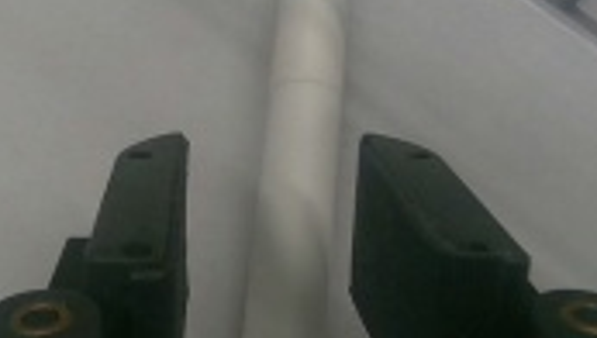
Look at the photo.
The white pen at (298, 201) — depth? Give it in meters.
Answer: 0.101
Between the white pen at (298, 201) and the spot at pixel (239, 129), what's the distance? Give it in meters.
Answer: 0.035
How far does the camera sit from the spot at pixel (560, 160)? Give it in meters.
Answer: 0.138
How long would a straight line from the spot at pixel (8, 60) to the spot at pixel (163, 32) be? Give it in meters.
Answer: 0.029
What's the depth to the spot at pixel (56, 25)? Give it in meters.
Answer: 0.136
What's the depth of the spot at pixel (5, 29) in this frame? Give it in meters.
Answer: 0.135
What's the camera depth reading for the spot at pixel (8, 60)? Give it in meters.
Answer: 0.132
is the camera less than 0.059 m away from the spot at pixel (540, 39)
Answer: nope
